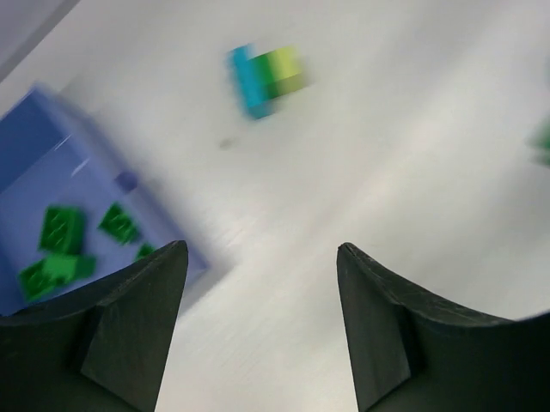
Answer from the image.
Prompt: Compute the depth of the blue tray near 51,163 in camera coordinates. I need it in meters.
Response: The camera is 0.363 meters from the blue tray near 51,163.

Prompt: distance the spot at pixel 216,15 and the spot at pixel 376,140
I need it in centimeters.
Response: 22.1 centimeters

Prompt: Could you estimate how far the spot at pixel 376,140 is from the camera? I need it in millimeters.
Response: Close to 327 millimeters.

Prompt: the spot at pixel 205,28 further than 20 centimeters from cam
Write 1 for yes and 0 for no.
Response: 1

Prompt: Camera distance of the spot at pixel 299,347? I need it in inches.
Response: That's 12.3 inches.

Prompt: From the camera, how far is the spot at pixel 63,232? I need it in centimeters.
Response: Around 33.2 centimeters.

